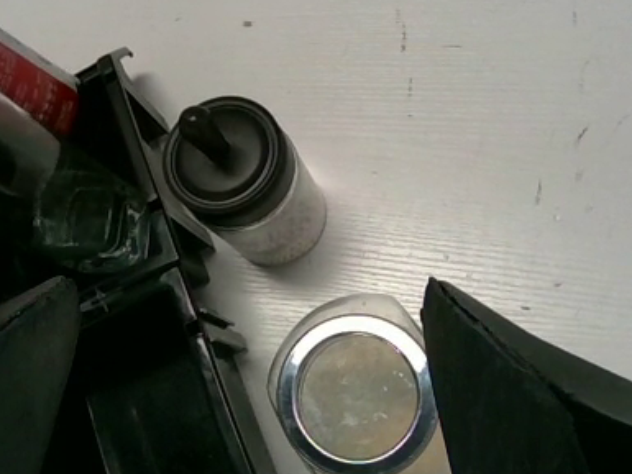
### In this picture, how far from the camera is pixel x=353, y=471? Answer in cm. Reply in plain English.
Seen from the camera, pixel x=353, y=471 lies at a depth of 26.4 cm.

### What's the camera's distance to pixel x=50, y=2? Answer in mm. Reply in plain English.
The camera is separated from pixel x=50, y=2 by 495 mm.

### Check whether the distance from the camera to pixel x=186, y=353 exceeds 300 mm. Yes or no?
Yes.

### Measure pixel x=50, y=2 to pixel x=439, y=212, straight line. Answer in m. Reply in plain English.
The actual distance between pixel x=50, y=2 and pixel x=439, y=212 is close to 0.350 m.

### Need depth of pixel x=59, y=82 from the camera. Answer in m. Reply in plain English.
Pixel x=59, y=82 lies at roughly 0.359 m from the camera.

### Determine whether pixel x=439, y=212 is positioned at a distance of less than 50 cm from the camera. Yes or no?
Yes.

